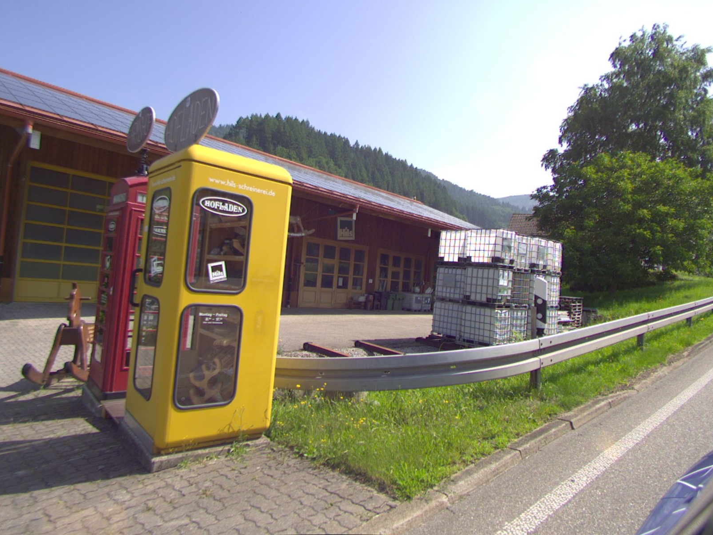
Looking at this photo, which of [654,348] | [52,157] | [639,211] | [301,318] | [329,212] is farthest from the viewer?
[639,211]

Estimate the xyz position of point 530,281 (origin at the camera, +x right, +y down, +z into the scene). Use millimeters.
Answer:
(5679, 427, 14809)

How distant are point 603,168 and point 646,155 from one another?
3.36 metres

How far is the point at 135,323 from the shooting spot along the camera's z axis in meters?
4.97

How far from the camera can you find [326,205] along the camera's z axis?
2071cm

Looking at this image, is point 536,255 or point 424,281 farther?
point 424,281

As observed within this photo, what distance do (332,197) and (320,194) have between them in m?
0.68

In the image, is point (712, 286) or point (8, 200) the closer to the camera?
point (8, 200)

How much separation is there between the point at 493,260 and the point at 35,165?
15.1 m

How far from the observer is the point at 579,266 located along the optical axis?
27377 mm

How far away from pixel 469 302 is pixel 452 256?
1.65m

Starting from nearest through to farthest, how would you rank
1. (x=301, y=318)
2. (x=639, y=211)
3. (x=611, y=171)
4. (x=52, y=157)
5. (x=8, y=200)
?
(x=8, y=200) → (x=52, y=157) → (x=301, y=318) → (x=639, y=211) → (x=611, y=171)

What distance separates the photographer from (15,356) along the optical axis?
821 cm

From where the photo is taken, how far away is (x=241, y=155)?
364 centimetres

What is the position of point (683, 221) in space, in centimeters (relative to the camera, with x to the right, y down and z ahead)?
(1746, -237, 2448)

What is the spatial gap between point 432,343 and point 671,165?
22.6 meters

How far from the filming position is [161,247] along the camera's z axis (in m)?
5.71

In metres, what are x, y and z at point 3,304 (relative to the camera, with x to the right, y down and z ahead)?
(-10.90, 1.11, 13.18)

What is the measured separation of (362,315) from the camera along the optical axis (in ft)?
70.6

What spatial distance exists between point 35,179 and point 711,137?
39.6 m

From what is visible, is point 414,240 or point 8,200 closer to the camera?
point 8,200

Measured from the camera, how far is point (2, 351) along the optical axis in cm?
860

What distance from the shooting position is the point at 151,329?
5483 millimetres
